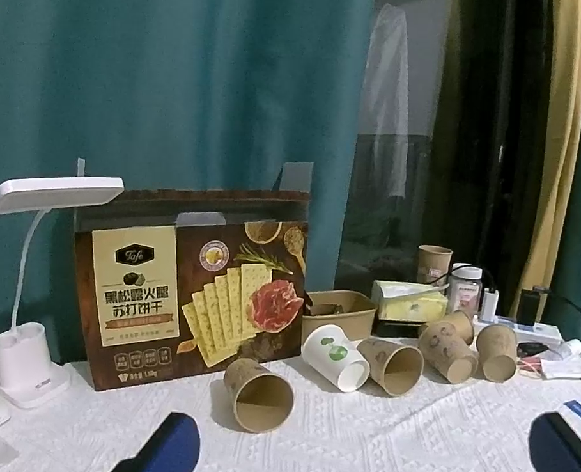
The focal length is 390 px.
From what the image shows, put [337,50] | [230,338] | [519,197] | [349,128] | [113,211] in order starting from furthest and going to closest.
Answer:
[519,197] → [349,128] → [337,50] → [230,338] → [113,211]

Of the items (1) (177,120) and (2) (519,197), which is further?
(2) (519,197)

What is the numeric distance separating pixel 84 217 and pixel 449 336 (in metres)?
0.53

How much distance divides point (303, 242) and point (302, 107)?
230 mm

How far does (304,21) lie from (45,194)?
18.54 inches

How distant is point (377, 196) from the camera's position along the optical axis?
1.43 metres

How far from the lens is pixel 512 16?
3.554ft

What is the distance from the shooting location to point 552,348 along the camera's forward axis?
1.921 ft

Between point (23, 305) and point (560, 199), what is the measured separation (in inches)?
53.08

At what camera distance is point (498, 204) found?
118.6 cm

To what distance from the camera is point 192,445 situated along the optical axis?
10.4cm

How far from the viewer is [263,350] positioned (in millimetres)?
573

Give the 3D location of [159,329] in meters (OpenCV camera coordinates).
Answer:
(-0.178, 0.117, 0.494)

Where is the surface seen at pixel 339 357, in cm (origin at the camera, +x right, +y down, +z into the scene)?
(6.3, 16.0, 49.9)

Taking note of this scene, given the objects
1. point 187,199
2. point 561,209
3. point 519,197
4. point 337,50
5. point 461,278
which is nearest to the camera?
point 187,199

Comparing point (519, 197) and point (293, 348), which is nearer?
point (293, 348)

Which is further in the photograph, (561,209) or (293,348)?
(561,209)

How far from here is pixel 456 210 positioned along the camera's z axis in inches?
51.76

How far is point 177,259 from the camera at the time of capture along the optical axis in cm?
49.2

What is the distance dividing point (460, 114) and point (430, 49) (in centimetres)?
29.5

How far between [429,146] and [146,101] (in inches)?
45.60

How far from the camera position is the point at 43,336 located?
469 millimetres

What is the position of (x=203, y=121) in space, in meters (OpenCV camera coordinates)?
(-0.143, -0.184, 0.605)
